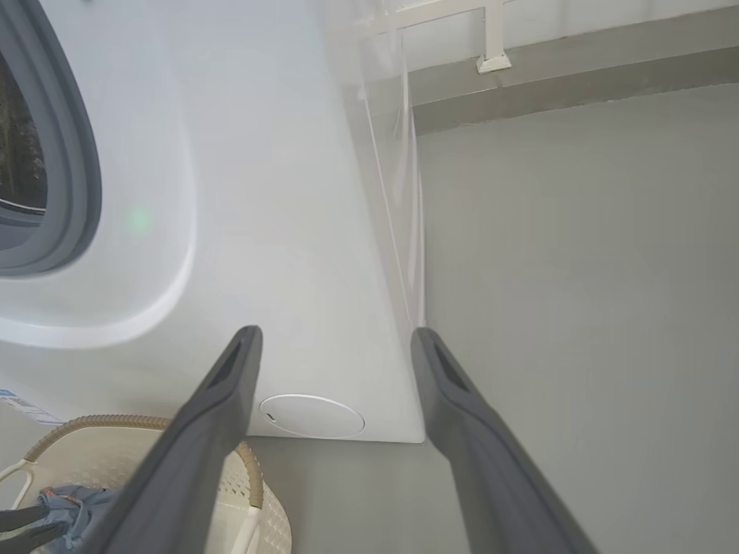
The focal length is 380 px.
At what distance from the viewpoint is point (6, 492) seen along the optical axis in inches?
12.79

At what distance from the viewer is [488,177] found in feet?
2.527

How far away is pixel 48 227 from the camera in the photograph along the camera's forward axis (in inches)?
9.45

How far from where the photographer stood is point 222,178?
0.619 ft

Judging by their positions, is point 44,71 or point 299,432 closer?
point 44,71

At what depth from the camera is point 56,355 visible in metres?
0.336

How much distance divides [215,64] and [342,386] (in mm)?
251

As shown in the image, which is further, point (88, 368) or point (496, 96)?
point (496, 96)

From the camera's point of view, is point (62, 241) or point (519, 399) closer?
point (62, 241)

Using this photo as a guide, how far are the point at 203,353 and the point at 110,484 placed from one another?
0.259 m

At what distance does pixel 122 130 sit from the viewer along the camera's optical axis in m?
0.195

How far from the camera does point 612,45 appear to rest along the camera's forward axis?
90.7 centimetres

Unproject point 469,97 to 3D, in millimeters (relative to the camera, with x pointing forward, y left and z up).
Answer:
(892, -216, 397)

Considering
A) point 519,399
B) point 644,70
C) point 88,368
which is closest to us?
point 88,368

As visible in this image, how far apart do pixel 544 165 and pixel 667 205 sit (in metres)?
0.213

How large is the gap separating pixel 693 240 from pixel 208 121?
635 millimetres

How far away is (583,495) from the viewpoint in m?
0.342

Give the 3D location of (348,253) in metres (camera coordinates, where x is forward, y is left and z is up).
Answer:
(0.217, 0.013, 0.013)

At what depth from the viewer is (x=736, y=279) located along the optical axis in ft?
1.605

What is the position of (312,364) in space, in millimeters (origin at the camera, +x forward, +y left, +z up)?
(302, 48, -72)

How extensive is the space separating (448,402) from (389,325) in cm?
18.1

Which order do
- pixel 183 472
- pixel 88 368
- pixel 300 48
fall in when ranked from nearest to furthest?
pixel 183 472, pixel 300 48, pixel 88 368

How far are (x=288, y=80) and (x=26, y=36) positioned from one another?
0.132 meters
